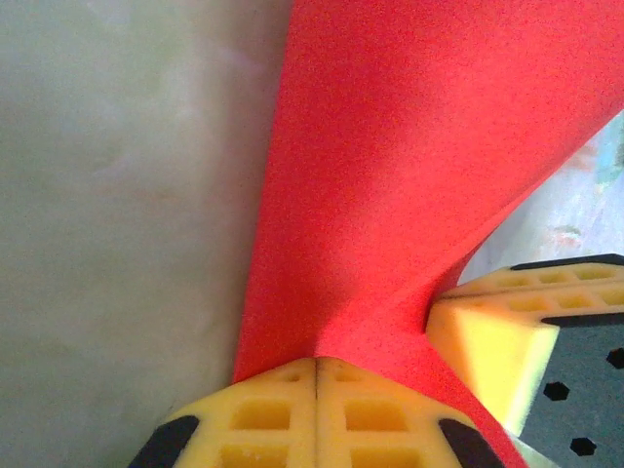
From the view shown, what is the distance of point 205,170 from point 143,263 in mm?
19

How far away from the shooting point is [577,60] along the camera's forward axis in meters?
0.144

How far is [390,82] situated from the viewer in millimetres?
84

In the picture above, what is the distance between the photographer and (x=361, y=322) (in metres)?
0.102

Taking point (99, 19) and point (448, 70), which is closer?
point (99, 19)

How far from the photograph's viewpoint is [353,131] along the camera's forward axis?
0.268 ft

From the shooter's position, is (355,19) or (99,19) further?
(355,19)

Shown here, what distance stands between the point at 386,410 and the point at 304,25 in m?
0.072

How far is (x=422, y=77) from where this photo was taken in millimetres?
90

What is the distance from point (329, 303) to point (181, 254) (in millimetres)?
39

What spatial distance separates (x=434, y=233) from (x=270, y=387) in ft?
0.219

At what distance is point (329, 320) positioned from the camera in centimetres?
9.3

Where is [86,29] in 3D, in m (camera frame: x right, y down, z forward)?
(-0.030, -0.027, 0.051)

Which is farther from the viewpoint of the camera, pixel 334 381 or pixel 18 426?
pixel 334 381

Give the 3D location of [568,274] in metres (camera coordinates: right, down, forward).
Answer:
(0.085, 0.013, 0.126)

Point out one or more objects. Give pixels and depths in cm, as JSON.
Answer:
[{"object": "red paper", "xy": [409, 175], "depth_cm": 9.8}]

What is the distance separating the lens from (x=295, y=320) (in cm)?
8.6

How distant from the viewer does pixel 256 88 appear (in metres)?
0.070
